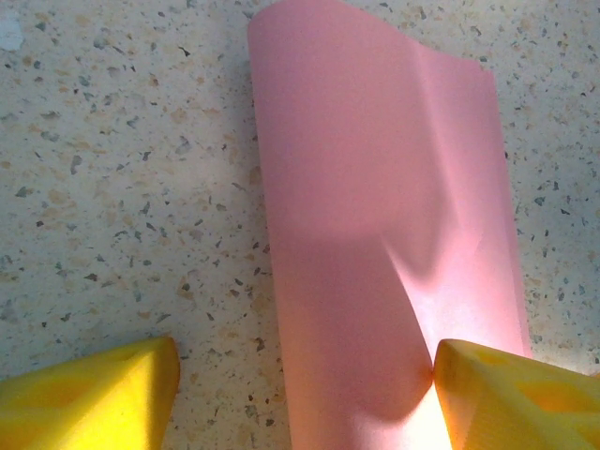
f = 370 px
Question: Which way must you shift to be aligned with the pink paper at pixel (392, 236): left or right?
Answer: right

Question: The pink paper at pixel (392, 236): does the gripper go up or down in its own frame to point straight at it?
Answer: up

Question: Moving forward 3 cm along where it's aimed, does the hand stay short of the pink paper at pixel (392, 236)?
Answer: no

